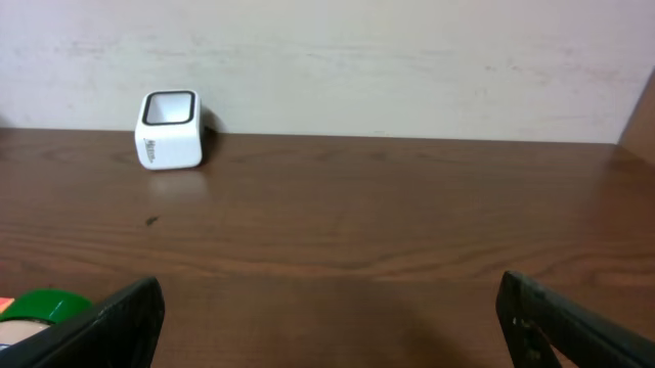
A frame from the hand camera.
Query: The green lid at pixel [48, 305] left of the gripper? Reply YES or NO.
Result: YES
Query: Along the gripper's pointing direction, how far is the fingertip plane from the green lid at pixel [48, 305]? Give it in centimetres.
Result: About 8.5 centimetres.
